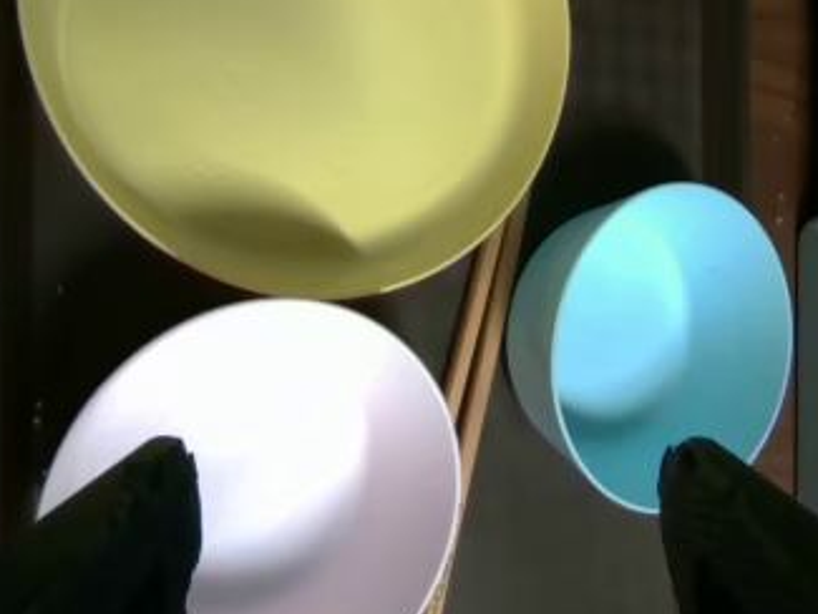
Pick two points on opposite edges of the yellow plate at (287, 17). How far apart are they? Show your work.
True span ~ 18.4 cm
Endpoints: (21, 17), (567, 17)
Apparent span = 567 - 21 = 546 px
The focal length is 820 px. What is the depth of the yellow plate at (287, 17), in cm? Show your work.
Depth = focal length * true span / apparent span = 820 * 18.4 / 546 = 27.6 cm
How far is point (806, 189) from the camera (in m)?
0.405
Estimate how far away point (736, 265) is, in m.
0.331
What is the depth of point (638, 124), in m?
0.352
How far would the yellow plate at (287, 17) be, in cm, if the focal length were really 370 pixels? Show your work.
Depth = focal length * true span / apparent span = 370 * 18.4 / 546 = 12.5 cm
